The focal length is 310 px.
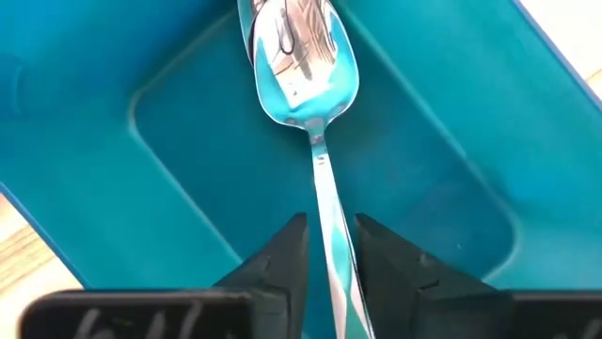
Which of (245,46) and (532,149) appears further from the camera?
(245,46)

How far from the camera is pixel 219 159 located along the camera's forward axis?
0.443 feet

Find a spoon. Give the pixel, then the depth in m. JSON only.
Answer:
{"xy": [306, 65], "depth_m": 0.107}

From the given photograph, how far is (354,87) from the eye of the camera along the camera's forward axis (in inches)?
4.28

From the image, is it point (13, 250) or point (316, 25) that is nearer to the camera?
point (316, 25)

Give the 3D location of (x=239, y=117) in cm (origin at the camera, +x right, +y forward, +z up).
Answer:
(-2.8, 13.3, 2.4)

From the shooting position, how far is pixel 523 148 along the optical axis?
0.100m

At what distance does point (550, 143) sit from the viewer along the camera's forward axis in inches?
3.52

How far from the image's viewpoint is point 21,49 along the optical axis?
0.282 feet

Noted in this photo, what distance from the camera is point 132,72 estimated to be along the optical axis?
0.413 feet

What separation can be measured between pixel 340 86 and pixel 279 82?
2.2 centimetres

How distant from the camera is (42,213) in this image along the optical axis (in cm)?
8.1

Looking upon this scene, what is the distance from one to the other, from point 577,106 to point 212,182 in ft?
0.416

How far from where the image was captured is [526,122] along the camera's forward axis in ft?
0.301

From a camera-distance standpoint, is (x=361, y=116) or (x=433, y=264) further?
(x=361, y=116)

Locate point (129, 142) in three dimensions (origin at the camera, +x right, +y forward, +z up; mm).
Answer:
(-76, 133, 13)

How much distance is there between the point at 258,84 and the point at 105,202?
6.6cm

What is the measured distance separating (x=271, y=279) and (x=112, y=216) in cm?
6.9
